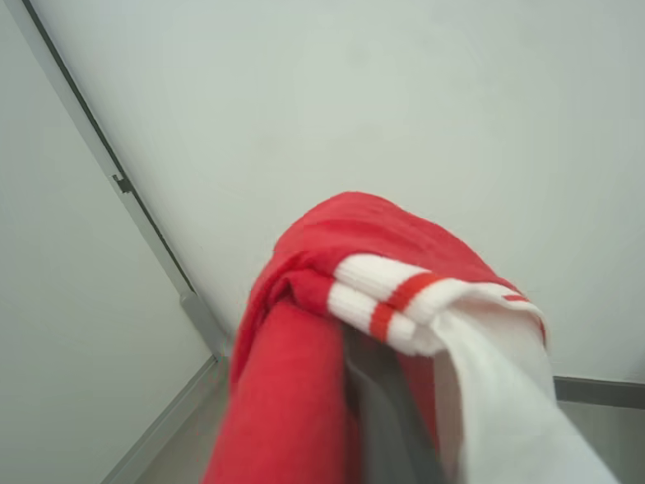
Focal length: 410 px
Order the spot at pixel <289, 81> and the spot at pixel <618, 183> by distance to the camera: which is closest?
The spot at pixel <618, 183>
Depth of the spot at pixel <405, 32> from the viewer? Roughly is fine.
47 centimetres
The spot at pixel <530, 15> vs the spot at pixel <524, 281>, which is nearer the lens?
The spot at pixel <530, 15>
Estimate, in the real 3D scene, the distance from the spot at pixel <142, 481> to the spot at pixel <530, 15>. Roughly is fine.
98 centimetres
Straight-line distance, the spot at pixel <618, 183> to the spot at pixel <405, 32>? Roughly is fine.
29 centimetres
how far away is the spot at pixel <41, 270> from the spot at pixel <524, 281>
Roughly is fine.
76 centimetres
